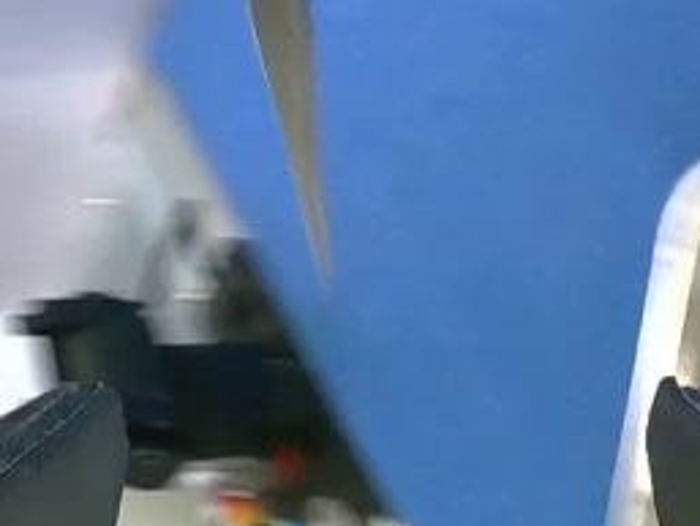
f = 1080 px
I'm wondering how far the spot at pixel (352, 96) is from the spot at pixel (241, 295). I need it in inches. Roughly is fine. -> The distance is about 6 in.
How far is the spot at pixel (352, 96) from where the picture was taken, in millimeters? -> 549 mm.
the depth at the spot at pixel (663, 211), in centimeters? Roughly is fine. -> Close to 38 cm.
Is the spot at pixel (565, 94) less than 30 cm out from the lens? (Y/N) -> N
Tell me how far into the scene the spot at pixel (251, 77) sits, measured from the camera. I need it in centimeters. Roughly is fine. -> Its depth is about 64 cm.
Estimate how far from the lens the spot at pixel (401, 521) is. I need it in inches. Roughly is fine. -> I'd estimate 20 in.
